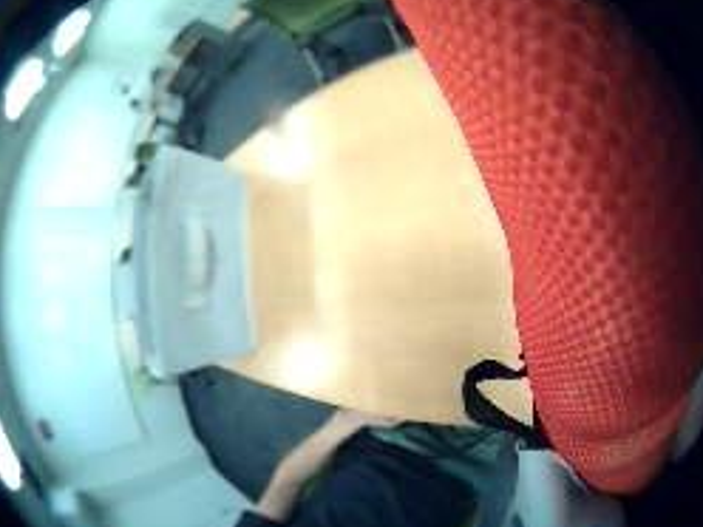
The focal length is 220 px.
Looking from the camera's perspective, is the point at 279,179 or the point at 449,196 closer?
the point at 449,196

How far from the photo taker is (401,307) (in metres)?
0.221

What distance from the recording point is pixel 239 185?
308mm

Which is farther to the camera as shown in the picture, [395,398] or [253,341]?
[253,341]

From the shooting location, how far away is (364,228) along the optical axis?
0.242m

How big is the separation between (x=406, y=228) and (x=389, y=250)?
0.094ft

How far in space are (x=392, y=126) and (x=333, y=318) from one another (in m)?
0.235

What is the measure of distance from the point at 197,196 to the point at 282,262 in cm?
15.3

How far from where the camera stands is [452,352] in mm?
197

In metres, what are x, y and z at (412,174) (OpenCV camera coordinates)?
(0.065, -0.092, 0.219)

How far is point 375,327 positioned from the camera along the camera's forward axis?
23.2cm

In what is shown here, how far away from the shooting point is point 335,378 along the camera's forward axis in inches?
9.88

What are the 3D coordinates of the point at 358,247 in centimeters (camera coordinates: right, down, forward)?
(0.8, -1.7, 24.4)

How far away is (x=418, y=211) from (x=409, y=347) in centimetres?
13.6

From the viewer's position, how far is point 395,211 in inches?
8.93

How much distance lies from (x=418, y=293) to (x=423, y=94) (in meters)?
0.221

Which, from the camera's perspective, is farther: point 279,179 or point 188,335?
point 279,179

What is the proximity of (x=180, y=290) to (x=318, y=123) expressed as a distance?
291 mm

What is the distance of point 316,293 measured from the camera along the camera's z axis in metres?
0.267

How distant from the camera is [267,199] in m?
0.309

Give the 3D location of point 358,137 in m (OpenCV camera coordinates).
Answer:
(0.013, -0.153, 0.246)
